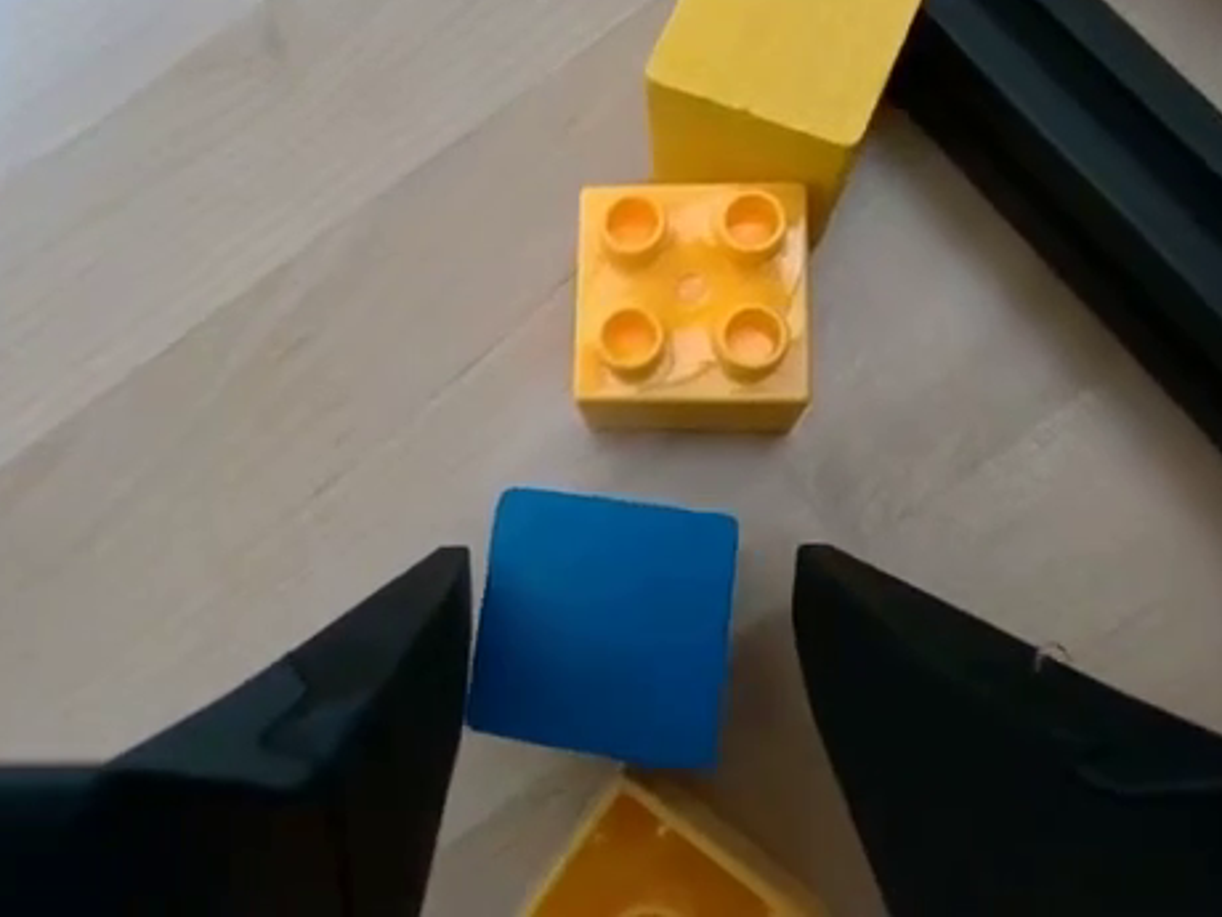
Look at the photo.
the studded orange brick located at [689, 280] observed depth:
12.1 cm
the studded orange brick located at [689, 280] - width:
3.2 cm
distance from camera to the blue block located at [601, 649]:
10.2 cm
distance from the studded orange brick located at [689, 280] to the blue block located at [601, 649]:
5.2 cm
